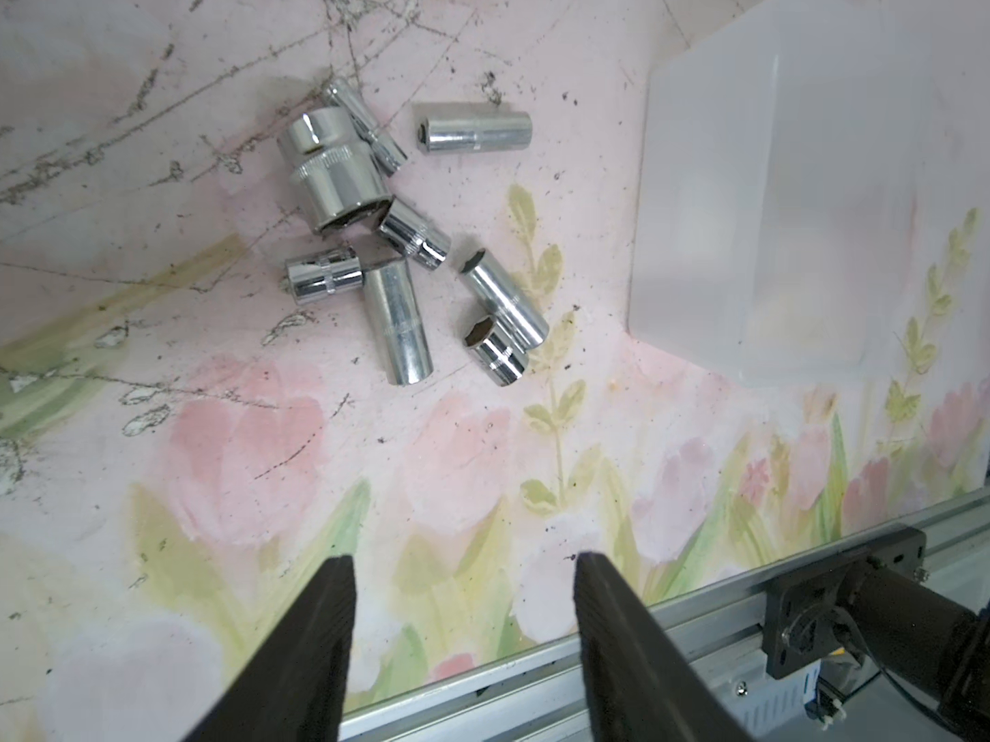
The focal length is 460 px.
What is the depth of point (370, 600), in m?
0.209
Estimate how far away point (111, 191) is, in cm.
15.3
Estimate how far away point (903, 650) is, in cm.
30.8
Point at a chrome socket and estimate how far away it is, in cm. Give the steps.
Position in the image: (484, 277)
Opposite edges: (469, 258), (541, 344)
Size in the image = sqrt((541 - 469)**2 + (344 - 258)**2) = 112 px
Real size ~ 5.0 cm
Distance from the camera = focal length * real size / size in the image = 460 * 5.0 / 112 = 20.5 cm
